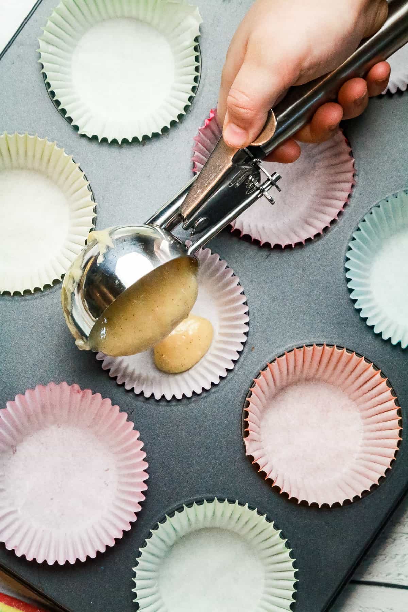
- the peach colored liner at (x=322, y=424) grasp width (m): 0.068
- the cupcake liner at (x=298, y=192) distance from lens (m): 0.368
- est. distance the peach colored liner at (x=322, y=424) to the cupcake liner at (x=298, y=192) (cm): 10.2
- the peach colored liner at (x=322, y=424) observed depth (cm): 36.1
